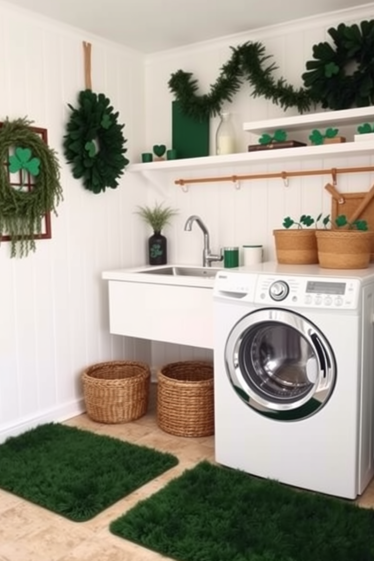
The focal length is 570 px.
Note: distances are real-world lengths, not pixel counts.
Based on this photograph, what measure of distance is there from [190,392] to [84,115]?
170 cm

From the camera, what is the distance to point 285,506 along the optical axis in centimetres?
229

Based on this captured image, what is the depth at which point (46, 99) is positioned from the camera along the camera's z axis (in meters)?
3.17

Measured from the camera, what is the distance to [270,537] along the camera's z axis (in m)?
2.09

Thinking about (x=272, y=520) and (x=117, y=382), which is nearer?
(x=272, y=520)

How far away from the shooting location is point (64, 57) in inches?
128

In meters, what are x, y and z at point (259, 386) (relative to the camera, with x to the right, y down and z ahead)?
(0.33, 0.48, 2.58)

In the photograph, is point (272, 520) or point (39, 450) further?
point (39, 450)

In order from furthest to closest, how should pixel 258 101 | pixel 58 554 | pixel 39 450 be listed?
pixel 258 101, pixel 39 450, pixel 58 554

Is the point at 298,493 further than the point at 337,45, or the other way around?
the point at 337,45

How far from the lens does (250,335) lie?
101 inches

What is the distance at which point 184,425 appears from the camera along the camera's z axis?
3112 millimetres

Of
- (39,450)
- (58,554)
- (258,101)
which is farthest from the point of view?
(258,101)

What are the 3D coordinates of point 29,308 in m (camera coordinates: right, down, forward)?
(-0.87, 0.16, 3.15)

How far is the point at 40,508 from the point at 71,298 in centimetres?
133

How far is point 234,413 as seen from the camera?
2.63m

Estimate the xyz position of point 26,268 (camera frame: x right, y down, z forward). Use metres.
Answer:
(-0.88, -0.07, 3.11)

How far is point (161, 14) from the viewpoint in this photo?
3093mm

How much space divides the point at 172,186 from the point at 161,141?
31 centimetres

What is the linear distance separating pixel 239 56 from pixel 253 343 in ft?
5.83

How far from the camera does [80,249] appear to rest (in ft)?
11.3

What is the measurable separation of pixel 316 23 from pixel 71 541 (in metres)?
2.87

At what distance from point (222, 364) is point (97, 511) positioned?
828mm
